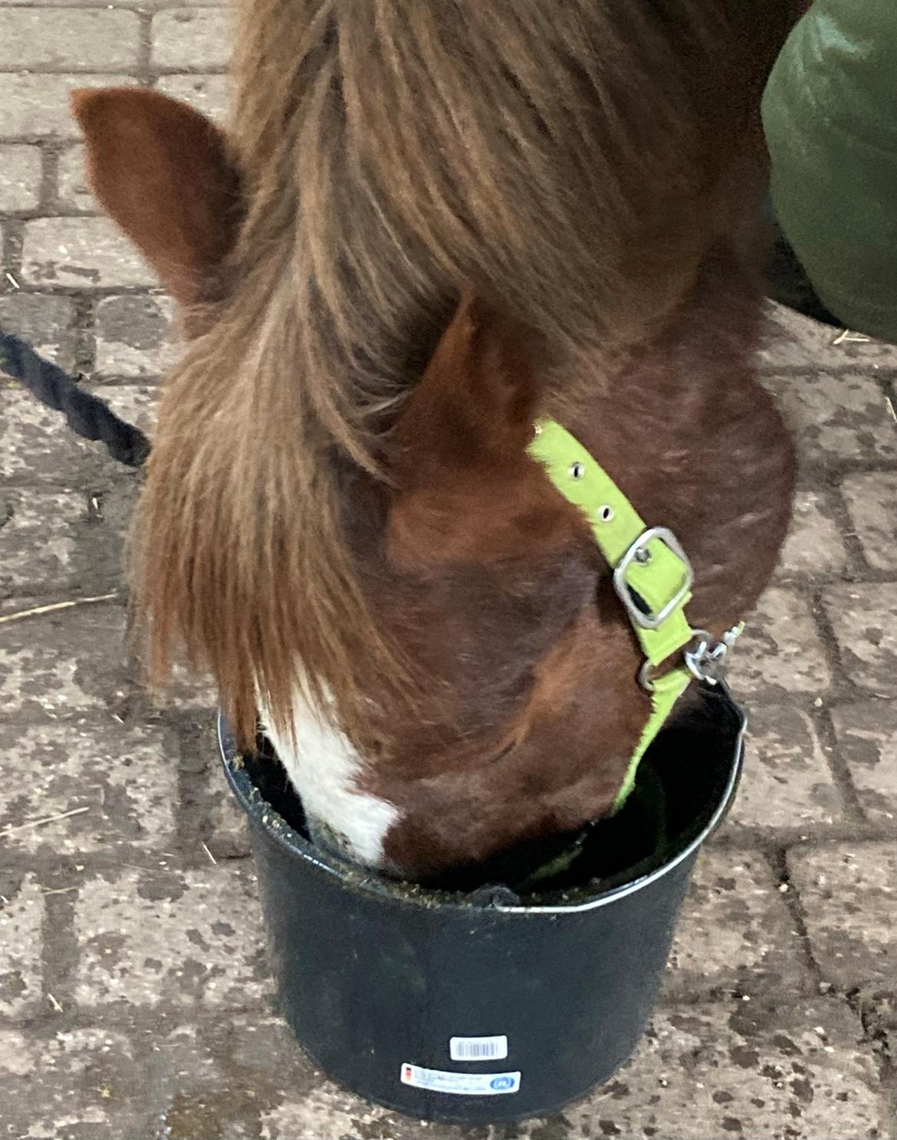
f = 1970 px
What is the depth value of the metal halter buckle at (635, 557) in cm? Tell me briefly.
Maybe 98.2 cm.

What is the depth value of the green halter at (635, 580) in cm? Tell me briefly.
Maybe 99.3 cm.

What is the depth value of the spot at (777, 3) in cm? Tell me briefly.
Maybe 95.2 cm.

